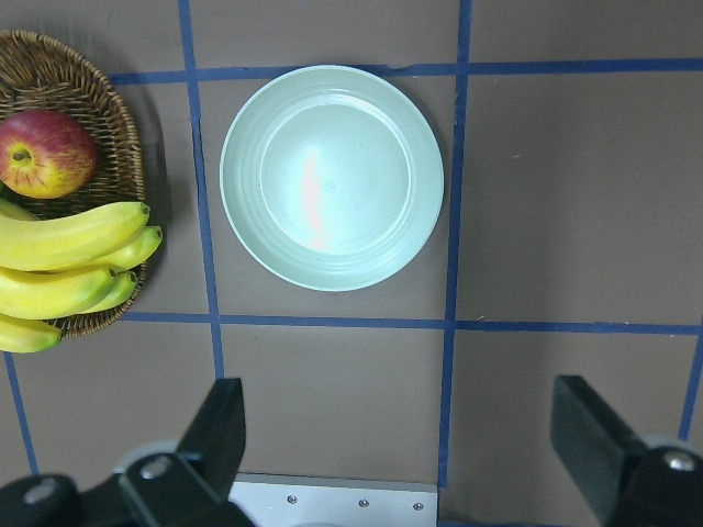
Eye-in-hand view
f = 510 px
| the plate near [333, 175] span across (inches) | 7.8 |
